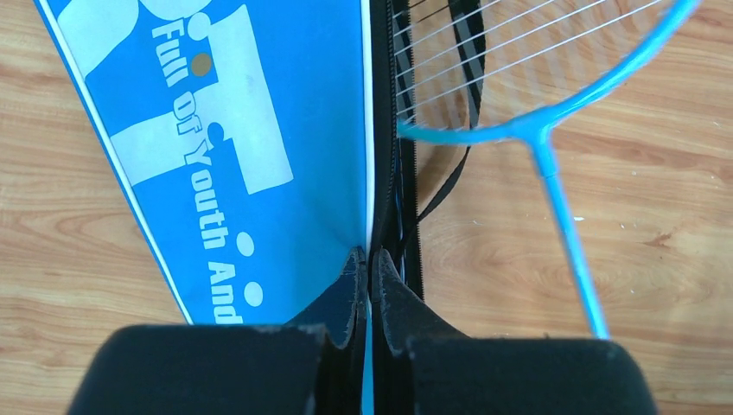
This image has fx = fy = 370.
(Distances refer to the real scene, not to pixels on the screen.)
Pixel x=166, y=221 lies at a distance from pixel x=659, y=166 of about 34 centimeters.
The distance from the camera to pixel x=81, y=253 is 22 centimeters.
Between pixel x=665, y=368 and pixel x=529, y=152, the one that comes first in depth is pixel x=529, y=152.
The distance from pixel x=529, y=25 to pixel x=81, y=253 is 32 centimeters.
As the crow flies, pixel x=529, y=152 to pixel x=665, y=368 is 22 centimeters.
